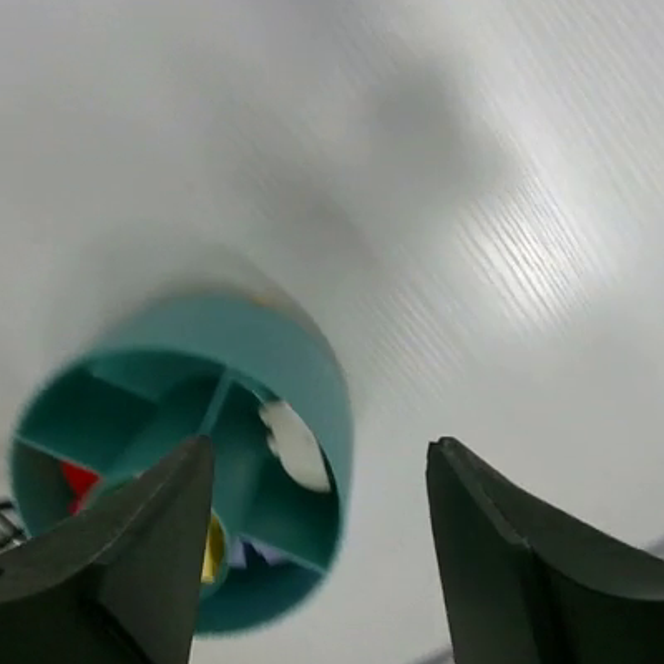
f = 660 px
- forward reach from the gripper tips to the teal bowl seen at (286, 342): 0.122 m.
- L/R of the teal bowl seen at (286, 342) w.r.t. gripper: Left.
